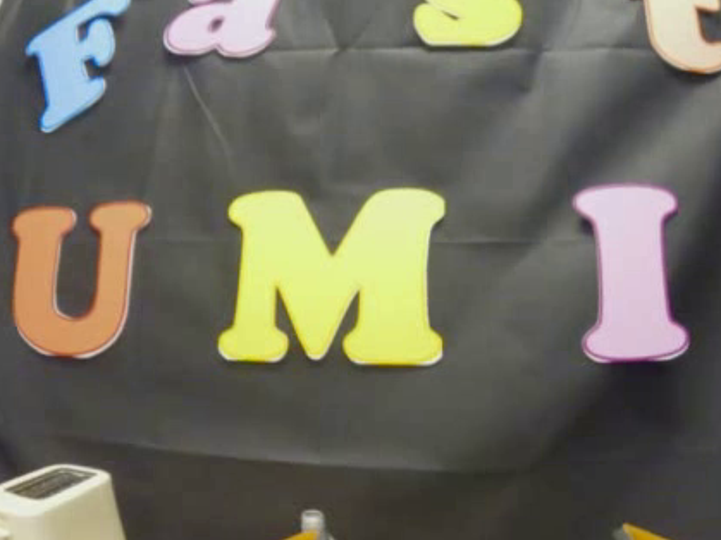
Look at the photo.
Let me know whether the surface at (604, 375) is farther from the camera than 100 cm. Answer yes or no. No.
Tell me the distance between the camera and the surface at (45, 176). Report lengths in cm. Approximately 95.0 cm.
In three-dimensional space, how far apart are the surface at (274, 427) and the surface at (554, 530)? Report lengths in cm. Approximately 48.4 cm.
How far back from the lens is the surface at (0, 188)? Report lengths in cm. Approximately 93.8 cm.
